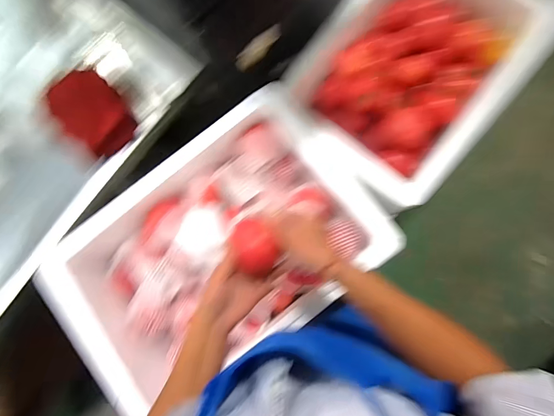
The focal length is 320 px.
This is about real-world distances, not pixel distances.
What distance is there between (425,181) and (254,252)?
14.71 inches

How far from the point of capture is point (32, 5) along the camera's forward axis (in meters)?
0.590

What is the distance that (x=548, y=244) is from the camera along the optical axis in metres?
1.281

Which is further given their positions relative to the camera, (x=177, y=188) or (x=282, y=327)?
(x=177, y=188)

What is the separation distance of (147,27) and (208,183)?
1.081 ft

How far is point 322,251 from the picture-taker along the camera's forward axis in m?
0.376

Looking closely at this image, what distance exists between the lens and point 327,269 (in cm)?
37.4

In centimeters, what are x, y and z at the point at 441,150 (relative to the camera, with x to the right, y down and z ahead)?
(31.0, -10.8, 59.9)

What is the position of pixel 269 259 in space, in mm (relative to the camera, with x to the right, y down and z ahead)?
(-9, 65, 402)

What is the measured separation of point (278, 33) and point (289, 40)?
125 millimetres

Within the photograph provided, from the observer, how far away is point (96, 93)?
0.540 metres

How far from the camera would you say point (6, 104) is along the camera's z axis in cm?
60.4

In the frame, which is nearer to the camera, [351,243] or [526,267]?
[351,243]

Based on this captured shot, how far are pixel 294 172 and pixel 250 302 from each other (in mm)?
283

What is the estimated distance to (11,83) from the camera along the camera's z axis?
58.5 cm

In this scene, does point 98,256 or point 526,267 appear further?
point 526,267

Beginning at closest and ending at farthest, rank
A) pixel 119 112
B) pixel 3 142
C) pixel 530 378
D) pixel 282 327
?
1. pixel 530 378
2. pixel 282 327
3. pixel 119 112
4. pixel 3 142

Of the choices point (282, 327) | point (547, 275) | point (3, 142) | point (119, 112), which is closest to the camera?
point (282, 327)

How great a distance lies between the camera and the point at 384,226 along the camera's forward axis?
0.507m

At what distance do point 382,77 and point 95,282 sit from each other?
0.727 metres

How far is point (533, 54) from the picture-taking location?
0.590 metres

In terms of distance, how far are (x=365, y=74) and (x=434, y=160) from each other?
26.7 centimetres

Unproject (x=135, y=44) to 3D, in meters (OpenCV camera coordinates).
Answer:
(-0.273, -0.316, 0.622)
